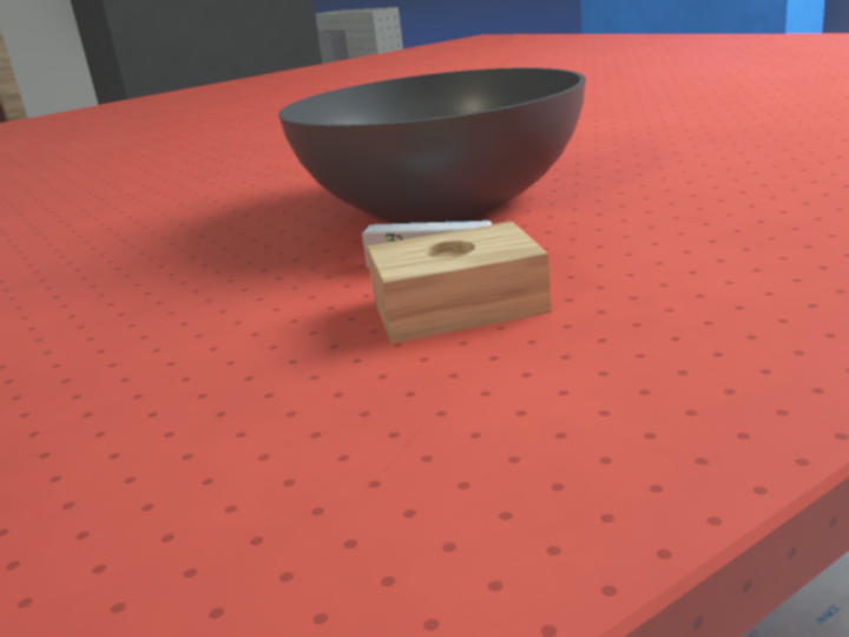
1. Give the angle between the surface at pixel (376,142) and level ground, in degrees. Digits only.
82
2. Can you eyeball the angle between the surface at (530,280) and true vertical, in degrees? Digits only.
0
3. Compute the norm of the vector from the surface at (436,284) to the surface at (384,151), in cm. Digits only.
10.9
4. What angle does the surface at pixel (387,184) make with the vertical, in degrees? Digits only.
31
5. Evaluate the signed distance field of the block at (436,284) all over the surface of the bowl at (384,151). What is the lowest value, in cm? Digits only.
5.5
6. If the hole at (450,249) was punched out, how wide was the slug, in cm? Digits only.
2.0
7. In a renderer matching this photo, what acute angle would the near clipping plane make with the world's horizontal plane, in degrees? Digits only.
67
